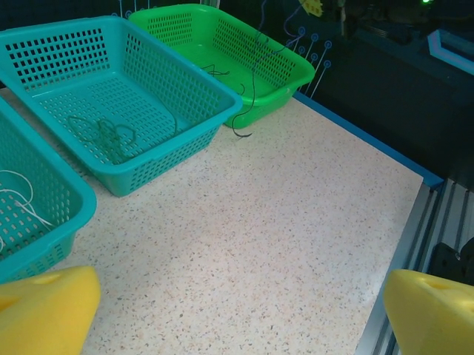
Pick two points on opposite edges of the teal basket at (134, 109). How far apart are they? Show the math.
Real size: about 33.3 cm
Edges: (54, 23), (188, 157)
Apparent size = sqrt((188 - 54)^2 + (157 - 23)^2) = 190 px
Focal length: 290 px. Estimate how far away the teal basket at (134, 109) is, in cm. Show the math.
Depth = focal length * real size / apparent size = 290 * 33.3 / 190 = 50.8 cm
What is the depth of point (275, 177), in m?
0.519
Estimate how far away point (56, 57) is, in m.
0.516
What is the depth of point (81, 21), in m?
0.519
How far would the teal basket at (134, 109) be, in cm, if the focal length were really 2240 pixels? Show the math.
Depth = focal length * real size / apparent size = 2240 * 33.3 / 190 = 392.6 cm
